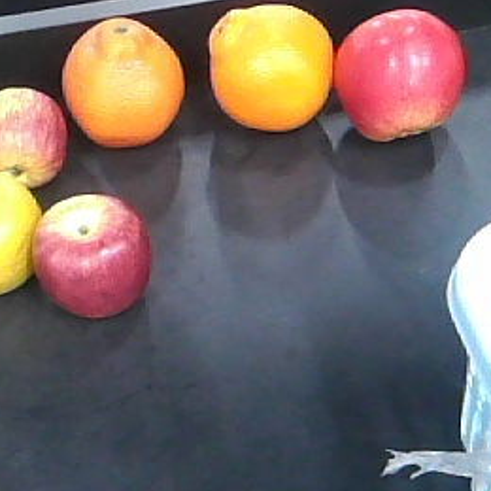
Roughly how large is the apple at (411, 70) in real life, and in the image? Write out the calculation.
Actual size ≈ 9.2 cm
Edges: (337, 89), (465, 57)
Size in the image = √((465 − 337)² + (89 − 57)²) = 132 px
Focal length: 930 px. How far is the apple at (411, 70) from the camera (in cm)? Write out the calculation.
Depth = focal length × actual size ÷ size in the image = 930 × 9.2 ÷ 132 = 64.8 cm
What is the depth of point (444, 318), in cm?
61.2
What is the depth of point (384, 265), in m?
0.645
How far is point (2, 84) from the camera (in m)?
0.760
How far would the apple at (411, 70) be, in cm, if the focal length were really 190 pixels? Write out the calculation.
Depth = focal length × actual size ÷ size in the image = 190 × 9.2 ÷ 132 = 13.2 cm
